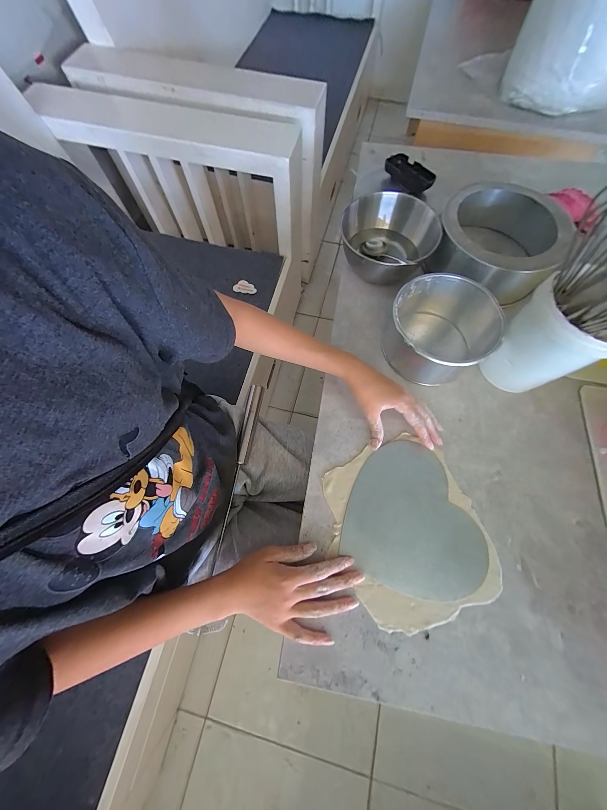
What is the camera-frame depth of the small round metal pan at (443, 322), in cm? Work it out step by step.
Edges: (385, 329), (504, 329)
Physical size across the view ≈ 18.1 cm
Apparent size = 504 - 385 = 119 px
Focal length ≈ 260 px
Depth = focal length × physical size / apparent size = 260 × 18.1 / 119 = 39.5 cm
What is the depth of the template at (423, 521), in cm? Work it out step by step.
Edges: (413, 442), (413, 597)
Physical size across the view ≈ 20.4 cm
Apparent size = 597 - 442 = 155 px
Depth = focal length × physical size / apparent size = 260 × 20.4 / 155 = 34.2 cm
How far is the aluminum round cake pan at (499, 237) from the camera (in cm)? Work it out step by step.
Edges: (443, 207), (563, 260)
Physical size across the view ≈ 22.8 cm
Apparent size = √((563 - 443)² + (260 - 207)²) = 131 px
Depth = focal length × physical size / apparent size = 260 × 22.8 / 131 = 45.3 cm
